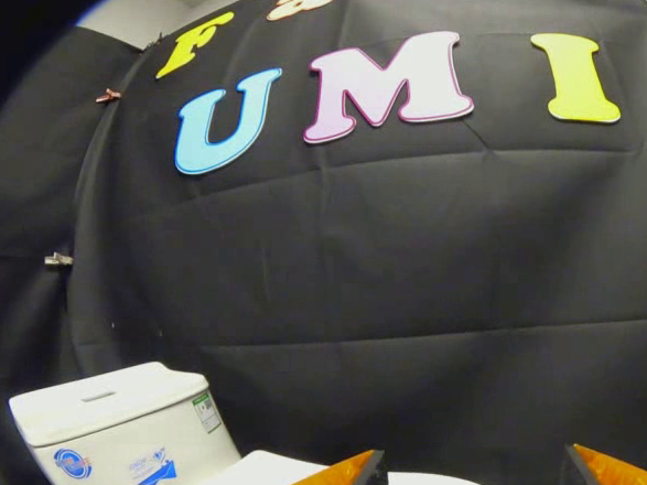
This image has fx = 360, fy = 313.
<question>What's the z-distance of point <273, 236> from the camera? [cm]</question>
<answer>Its depth is about 77.3 cm.</answer>
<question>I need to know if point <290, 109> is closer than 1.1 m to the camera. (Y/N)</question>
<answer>Y.</answer>
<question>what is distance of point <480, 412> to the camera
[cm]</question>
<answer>I'd say 55.9 cm.</answer>
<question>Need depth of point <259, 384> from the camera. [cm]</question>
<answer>Somewhere near 74.3 cm.</answer>
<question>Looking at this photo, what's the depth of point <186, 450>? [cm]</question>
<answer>Roughly 44.8 cm from the viewpoint.</answer>
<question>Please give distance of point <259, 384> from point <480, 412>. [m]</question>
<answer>0.476 m</answer>
